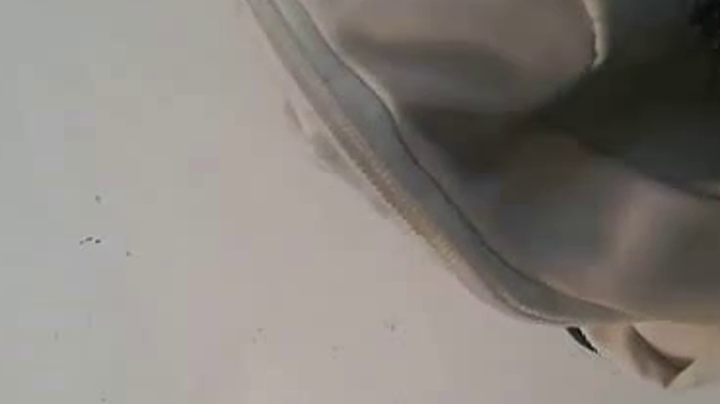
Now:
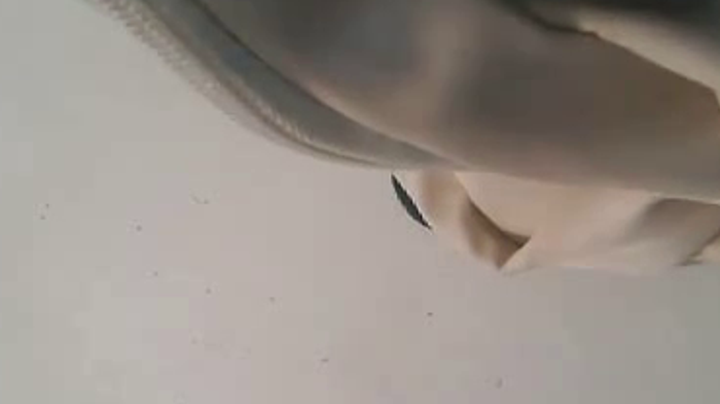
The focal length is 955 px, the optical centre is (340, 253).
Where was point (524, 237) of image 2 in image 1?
[686, 361]
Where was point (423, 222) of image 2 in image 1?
[591, 348]
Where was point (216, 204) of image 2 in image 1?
[405, 329]
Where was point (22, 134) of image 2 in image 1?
[239, 271]
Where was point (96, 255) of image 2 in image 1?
[302, 373]
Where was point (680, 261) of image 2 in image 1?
out of view
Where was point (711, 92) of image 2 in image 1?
out of view
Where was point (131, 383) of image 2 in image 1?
out of view
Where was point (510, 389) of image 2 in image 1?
out of view
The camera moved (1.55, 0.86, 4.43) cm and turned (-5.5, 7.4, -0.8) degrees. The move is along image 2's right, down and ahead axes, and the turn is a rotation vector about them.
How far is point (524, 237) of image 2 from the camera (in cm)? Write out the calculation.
Match in image 1: (686, 361)
Lens distortion: small
Corrected for the turn = (686, 361) rotated by (5.5, -7.4, 0.8) degrees = (549, 270)
Disparity in y = 270 - 237 = 33 px
Pixels from centre = 270 - 253 = 17 px
Depth = (focal length · move down - pixels from centre · move ahead) / disparity = (955 · 0.86 - 17 · 4.43) / 33 = (821.3 - 75.31) / 33 = 745.99 / 33 = 22.6 cm
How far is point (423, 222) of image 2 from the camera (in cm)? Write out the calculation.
Match in image 1: (591, 348)
Lens distortion: small
Corrected for the turn = (591, 348) rotated by (5.5, -7.4, 0.8) degrees = (461, 257)
Disparity in x = 461 - 423 = 38 px
Pixels from centre = 461 - 340 = 121 px
Depth = (focal length · move right - pixels from centre · move ahead) / disparity = (955 · 1.55 - 121 · 4.43) / 38 = (1480.25 - 536.03) / 38 = 944.22 / 38 = 24.8 cm
